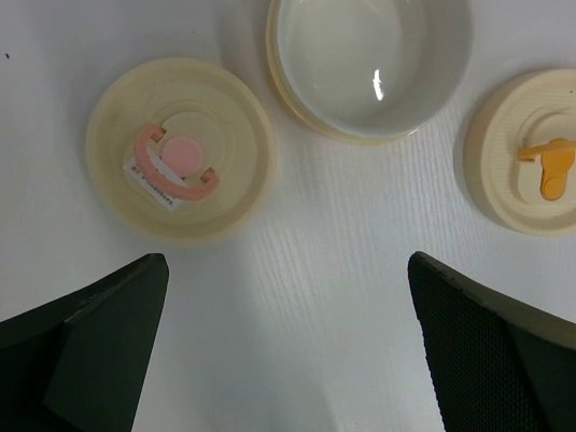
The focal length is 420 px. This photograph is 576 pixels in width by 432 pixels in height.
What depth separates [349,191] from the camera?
29.0 centimetres

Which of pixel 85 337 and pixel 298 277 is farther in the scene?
pixel 298 277

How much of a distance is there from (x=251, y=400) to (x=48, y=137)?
0.229m

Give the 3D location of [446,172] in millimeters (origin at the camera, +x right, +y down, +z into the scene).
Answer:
(111, -30, 297)

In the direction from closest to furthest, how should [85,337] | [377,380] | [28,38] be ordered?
1. [85,337]
2. [28,38]
3. [377,380]

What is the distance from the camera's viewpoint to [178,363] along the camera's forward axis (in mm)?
298

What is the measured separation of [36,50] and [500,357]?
0.282 metres

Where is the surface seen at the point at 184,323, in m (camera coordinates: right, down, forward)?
(-0.072, 0.075, 0.293)

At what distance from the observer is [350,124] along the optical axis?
9.35 inches

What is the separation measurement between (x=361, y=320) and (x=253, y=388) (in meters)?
0.094

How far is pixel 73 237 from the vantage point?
0.271 meters

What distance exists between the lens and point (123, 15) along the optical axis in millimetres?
248

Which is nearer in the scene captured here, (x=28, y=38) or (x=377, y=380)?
(x=28, y=38)

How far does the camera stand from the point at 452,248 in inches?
12.18

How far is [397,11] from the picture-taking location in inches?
10.17

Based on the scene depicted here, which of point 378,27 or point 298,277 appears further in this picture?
point 298,277

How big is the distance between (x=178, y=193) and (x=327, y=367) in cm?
17.5

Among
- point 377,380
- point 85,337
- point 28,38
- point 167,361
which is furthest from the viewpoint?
point 377,380

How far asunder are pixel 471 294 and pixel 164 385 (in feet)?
0.851

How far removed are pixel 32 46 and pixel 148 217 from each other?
0.122m

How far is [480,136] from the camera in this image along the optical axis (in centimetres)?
28.2

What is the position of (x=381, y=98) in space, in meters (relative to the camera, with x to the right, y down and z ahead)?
(0.060, -0.075, 0.270)

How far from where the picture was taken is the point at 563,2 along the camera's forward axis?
11.16 inches
